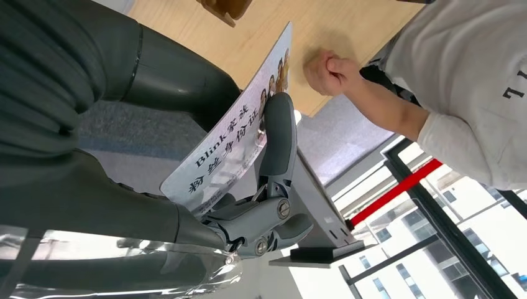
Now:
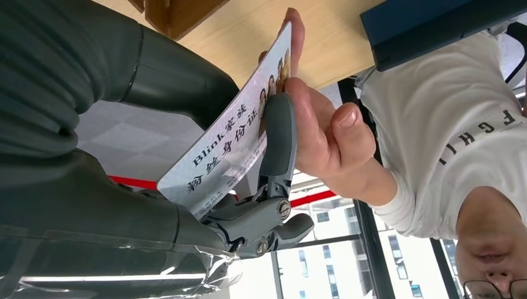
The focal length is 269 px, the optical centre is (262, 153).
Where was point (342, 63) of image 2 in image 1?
[370, 40]
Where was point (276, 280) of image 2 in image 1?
out of view
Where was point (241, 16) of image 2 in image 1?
[267, 20]
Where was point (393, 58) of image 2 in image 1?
out of view
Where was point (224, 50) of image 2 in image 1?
[257, 63]
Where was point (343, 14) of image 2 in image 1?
out of view
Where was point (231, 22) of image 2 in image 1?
[259, 30]
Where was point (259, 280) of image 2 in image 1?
out of view
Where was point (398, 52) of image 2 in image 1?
out of view
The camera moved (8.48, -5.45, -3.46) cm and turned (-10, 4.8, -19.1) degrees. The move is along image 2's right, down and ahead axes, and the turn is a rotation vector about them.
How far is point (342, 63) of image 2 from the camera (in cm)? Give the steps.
In image 1: (370, 40)
Lens distortion: small
Corrected for the turn = (370, 40) rotated by (10, -4.8, 19.1) degrees = (392, 28)
Parallax in x = 392 - 342 = 50 px
Pixels from centre = 392 - 262 = 130 px
Depth = (focal length * move right - pixels from centre * move ahead) / parallax = (269 * 8.48 - 130 * (-3.46)) / 50 = (2281.12 - (-449.8)) / 50 = 2730.92 / 50 = 54.6 cm
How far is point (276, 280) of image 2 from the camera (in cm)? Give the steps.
In image 1: out of view, so can't triangulate
Depth by eye ~ 366.9 cm
